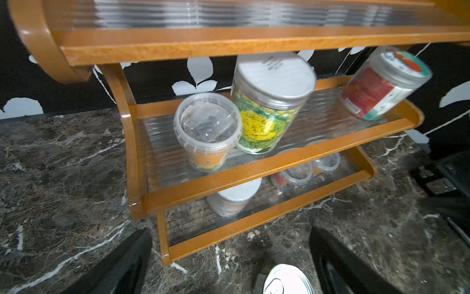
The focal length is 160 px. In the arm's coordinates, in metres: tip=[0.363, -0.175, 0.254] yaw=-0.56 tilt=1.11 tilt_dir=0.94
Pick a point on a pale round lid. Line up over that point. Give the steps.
Pale round lid: at (279, 74)
Where the gripper would land: (211, 261)
Gap right in the image ≈ 0.048 m
Gap up in the image ≈ 0.131 m
Image right, in the arm's axes = (cos(yaw), sin(yaw)) = (cos(-0.56), sin(-0.56)) = (0.847, -0.531)
Image up, in the arm's axes = (-sin(yaw), cos(yaw)) = (0.531, 0.847)
Move = gap right × image right + gap up × image up = 0.048 × (0.847, -0.531) + 0.131 × (0.531, 0.847) = (0.110, 0.085) m
New position = tip + move = (0.363, -0.175) + (0.110, 0.085) = (0.473, -0.090) m
Length of the move = √(0.110² + 0.085²) = 0.139 m
Lined up before moving (within 0.02 m)? 0.139 ≥ 0.02, so no
